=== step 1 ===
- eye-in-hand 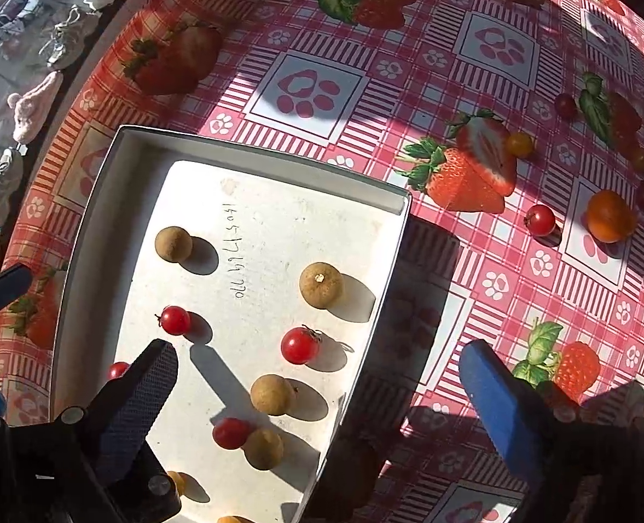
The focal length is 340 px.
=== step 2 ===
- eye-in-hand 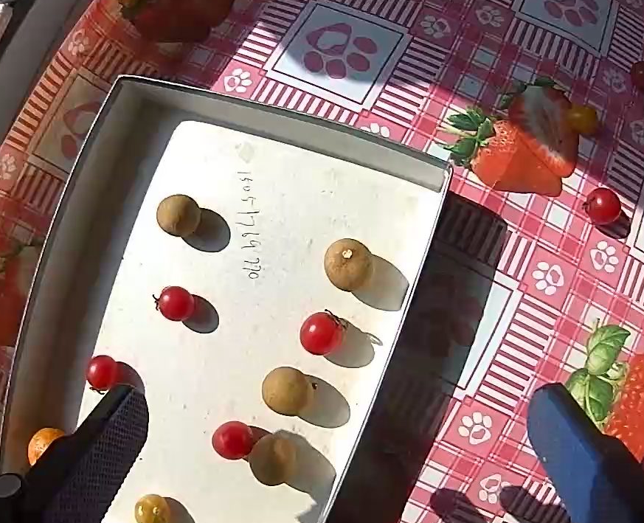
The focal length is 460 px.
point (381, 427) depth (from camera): 236 mm.
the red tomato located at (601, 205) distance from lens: 219 mm.
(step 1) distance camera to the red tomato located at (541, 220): 185 mm.
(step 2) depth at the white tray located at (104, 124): 250 mm.
